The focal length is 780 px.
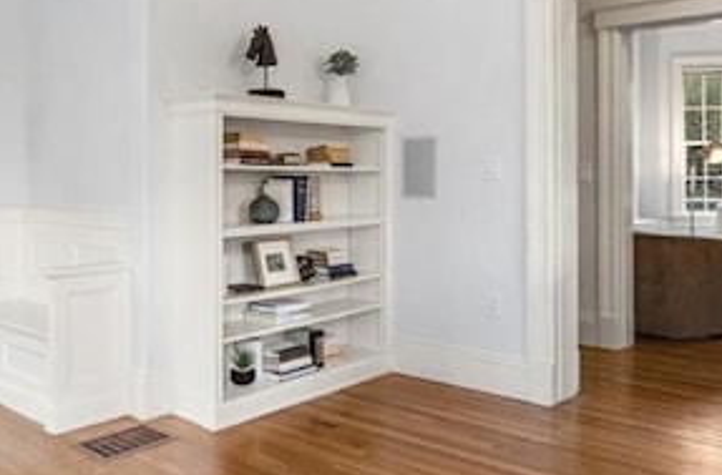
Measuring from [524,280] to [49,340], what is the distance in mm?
2331

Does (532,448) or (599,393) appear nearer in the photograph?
(532,448)

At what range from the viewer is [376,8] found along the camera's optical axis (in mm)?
4509

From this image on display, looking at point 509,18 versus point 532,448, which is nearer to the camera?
point 532,448

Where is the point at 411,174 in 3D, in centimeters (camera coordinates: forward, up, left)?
(450, 36, -25)

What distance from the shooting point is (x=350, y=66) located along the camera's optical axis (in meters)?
4.30

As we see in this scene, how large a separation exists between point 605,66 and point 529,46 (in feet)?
5.87

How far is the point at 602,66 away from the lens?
5.60m

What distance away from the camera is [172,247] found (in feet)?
11.5

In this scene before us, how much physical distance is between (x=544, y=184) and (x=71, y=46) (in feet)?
8.25

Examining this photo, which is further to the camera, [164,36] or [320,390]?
[320,390]

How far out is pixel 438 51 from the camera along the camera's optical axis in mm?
4334

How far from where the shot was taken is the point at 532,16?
13.1 feet

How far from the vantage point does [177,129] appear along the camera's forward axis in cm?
346

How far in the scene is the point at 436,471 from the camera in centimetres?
316

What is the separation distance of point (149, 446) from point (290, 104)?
1.68 metres

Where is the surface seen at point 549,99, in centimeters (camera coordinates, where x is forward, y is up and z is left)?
(401, 69, -88)

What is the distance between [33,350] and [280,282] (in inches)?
49.1

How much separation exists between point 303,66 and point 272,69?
28 centimetres

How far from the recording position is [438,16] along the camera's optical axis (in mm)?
4318

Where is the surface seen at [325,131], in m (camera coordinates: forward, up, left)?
(4.44, 0.61, 0.22)
